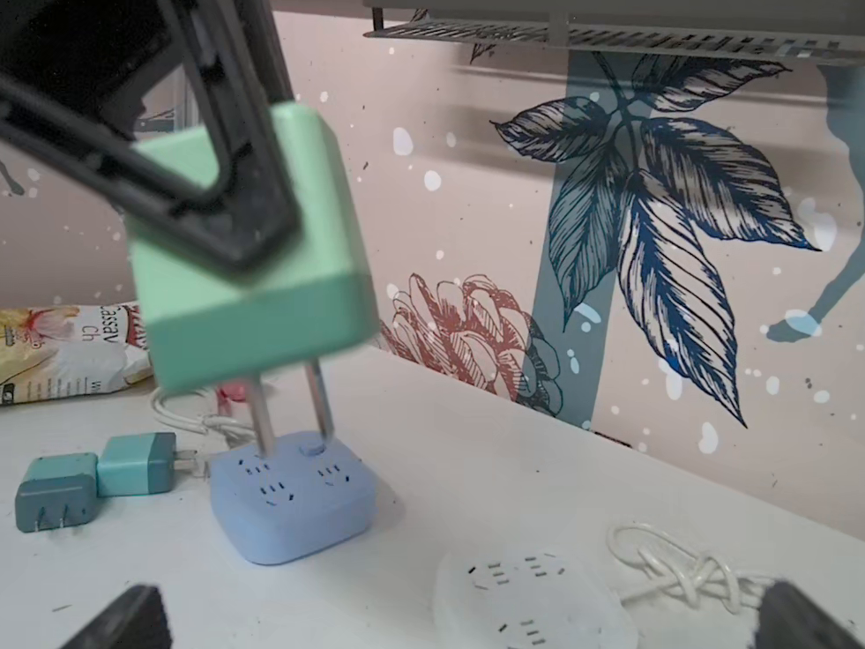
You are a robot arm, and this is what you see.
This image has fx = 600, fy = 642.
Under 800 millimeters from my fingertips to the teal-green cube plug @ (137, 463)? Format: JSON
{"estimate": true}

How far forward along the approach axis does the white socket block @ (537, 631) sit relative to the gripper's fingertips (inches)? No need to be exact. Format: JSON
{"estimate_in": 5}

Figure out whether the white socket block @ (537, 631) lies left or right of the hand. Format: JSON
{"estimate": "right"}

